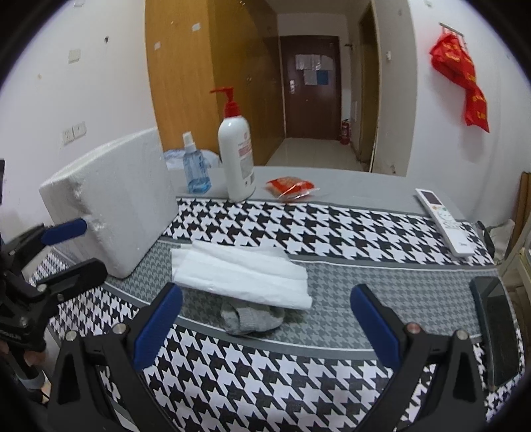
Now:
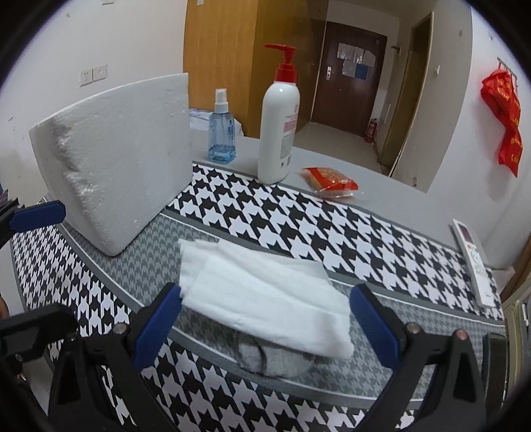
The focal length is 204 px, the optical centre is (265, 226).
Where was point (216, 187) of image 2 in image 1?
[198, 212]
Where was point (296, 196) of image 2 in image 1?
[262, 206]
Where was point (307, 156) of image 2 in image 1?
[269, 171]
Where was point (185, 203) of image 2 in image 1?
[175, 229]
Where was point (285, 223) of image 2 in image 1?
[254, 227]
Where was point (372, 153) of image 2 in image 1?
[351, 153]
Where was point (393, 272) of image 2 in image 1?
[352, 245]
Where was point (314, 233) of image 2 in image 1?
[278, 229]
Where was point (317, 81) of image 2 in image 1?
[283, 97]
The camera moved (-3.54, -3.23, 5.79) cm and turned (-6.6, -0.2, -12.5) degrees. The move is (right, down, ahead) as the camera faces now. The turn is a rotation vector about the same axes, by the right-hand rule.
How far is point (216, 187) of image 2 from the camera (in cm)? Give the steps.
In image 1: (198, 212)
Lens distortion: small
With the camera's turn undone = (198, 212) rotated by (6.6, 0.2, 12.5) degrees = (205, 174)
Disparity in y = 174 - 187 = -13 px
Pixels from centre = 174 - 226 = -52 px
Depth = (focal length · move down - pixels from centre · move ahead) / disparity = (204 · (-3.23) - (-52) · 5.79) / (-13) = (-658.92 - (-301.08)) / (-13) = -357.84 / (-13) = 27.5 cm
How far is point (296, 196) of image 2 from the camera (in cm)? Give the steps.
In image 1: (262, 206)
Lens distortion: small
With the camera's turn undone = (262, 206) rotated by (6.6, 0.2, 12.5) degrees = (270, 182)
Disparity in x = 270 - 296 = -26 px
Pixels from centre = 270 - 265 = 5 px
Depth = (focal length · move right - pixels from centre · move ahead) / disparity = (204 · (-3.54) - 5 · 5.79) / (-26) = (-722.16 - 28.95) / (-26) = -751.11 / (-26) = 28.9 cm
